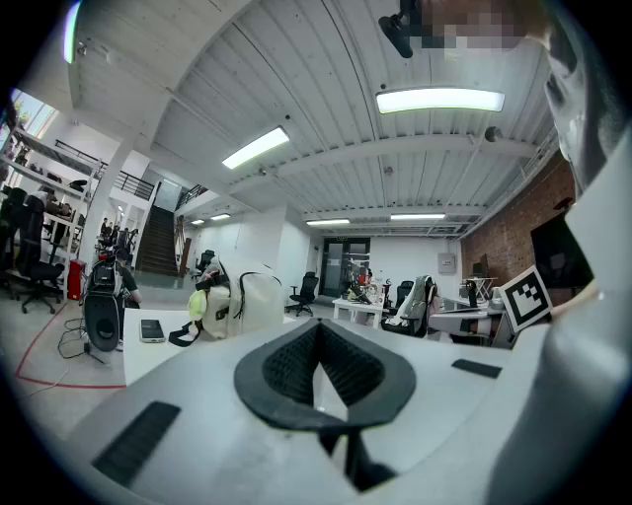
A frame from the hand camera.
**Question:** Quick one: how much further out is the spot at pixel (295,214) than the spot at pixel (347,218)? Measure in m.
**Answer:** Approximately 0.73 metres.

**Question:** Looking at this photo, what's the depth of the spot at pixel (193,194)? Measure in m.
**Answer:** 4.64 metres.

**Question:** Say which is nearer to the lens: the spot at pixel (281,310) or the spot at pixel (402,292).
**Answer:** Pretty sure it's the spot at pixel (281,310).

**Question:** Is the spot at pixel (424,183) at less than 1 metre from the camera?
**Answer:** no

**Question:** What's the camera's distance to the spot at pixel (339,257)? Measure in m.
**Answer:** That's 5.48 metres.

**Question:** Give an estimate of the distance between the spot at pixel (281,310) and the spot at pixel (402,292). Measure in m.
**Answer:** About 3.01 metres.

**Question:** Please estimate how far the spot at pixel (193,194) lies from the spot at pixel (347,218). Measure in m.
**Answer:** I'd say 5.82 metres.

